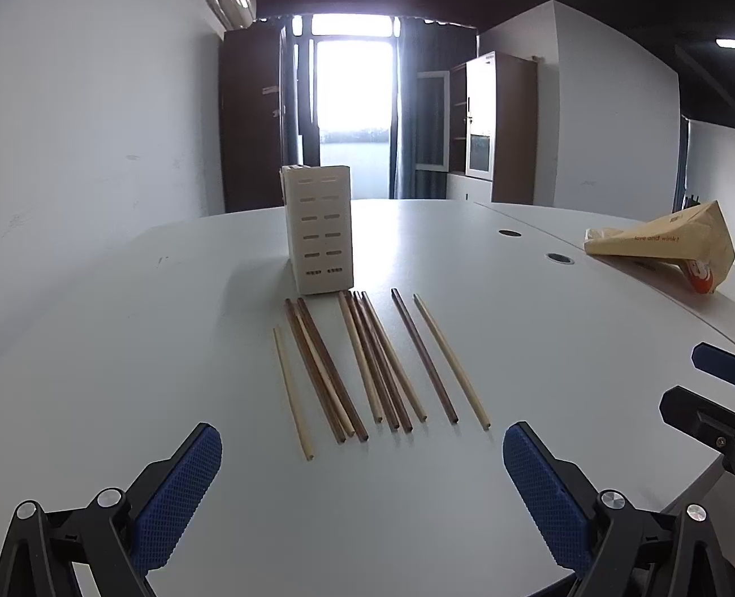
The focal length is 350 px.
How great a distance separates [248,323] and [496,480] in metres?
0.278

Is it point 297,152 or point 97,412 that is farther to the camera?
point 297,152

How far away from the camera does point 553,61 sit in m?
1.687

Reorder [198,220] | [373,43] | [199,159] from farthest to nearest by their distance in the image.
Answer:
[373,43] → [199,159] → [198,220]

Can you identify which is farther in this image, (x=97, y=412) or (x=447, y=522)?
(x=97, y=412)

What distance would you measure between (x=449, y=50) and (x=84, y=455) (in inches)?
139.09

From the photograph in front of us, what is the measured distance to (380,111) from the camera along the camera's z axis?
2847mm

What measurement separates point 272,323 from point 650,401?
368 mm

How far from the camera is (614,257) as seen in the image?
2.086 ft

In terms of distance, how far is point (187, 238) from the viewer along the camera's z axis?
74.7cm

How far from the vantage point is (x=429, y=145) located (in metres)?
2.899

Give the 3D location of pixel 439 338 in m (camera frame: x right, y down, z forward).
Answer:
(0.065, 0.036, 0.312)

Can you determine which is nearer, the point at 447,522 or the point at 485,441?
the point at 447,522

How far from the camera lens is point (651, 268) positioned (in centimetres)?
58.8

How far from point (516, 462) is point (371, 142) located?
3.228 meters

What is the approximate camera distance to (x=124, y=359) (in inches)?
11.03

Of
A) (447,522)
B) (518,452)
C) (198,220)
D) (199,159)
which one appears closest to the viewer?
(518,452)

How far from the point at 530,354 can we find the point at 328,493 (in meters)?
0.217

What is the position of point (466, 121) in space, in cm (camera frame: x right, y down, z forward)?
(79.4, -145.3, 248.9)

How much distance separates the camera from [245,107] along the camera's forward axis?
1952mm

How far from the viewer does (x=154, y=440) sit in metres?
0.190

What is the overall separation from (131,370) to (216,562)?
0.218 meters

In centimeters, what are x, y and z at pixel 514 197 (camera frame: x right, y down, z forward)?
(104.2, -74.2, 226.3)
